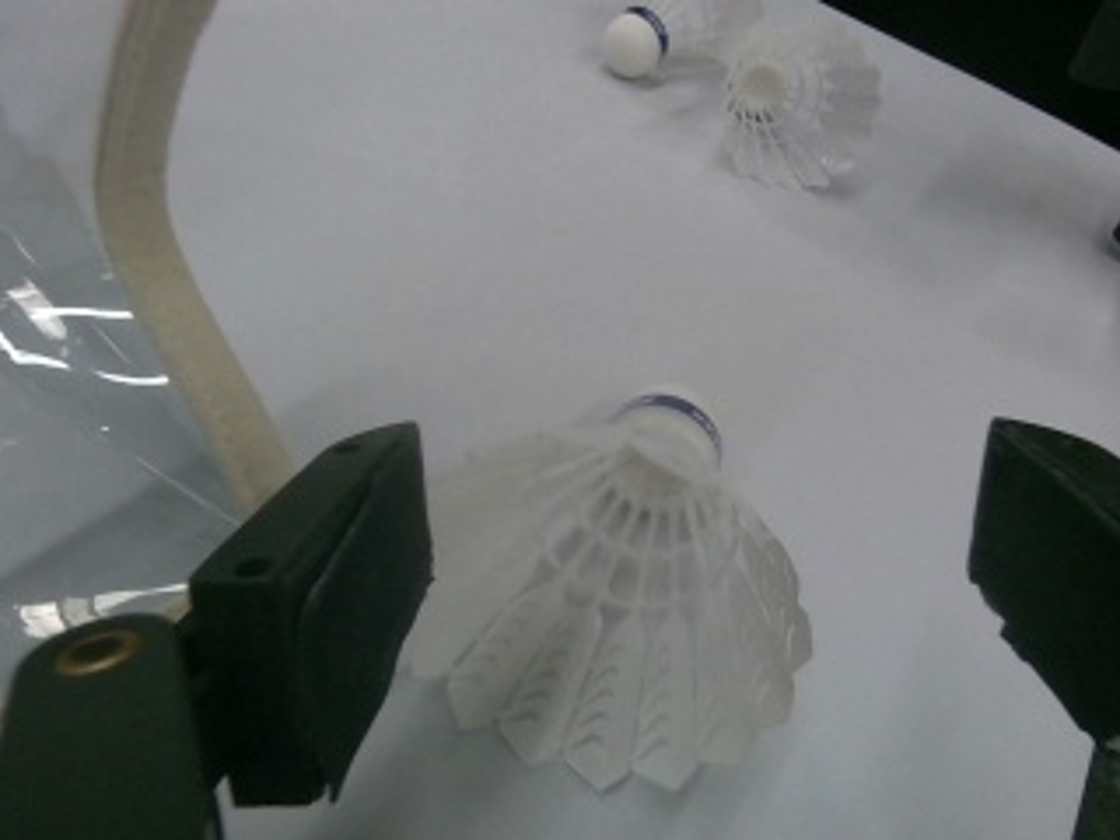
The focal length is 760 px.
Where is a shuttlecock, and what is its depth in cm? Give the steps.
Position in the image: (638, 593)
Endpoints: (523, 438), (678, 787)
Size in the image = √((678 − 523)² + (787 − 438)²) = 382 px
True size ≈ 7.9 cm
Distance = focal length × true size ÷ size in the image = 760 × 7.9 ÷ 382 = 15.7 cm
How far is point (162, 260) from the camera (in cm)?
12.4
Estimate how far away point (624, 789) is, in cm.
13.2
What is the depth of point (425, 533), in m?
0.100
